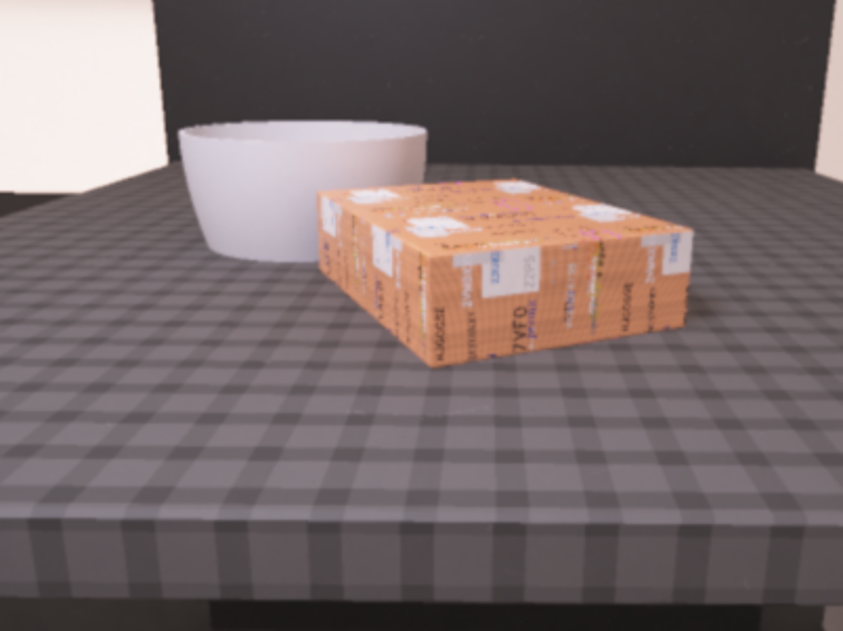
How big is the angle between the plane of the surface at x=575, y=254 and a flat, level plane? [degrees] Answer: 90
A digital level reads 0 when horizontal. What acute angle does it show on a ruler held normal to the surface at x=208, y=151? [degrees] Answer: 2
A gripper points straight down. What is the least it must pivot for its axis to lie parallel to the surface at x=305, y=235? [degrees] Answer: 14
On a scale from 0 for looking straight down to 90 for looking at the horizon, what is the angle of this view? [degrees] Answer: 72
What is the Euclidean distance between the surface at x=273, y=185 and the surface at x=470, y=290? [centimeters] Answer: 20
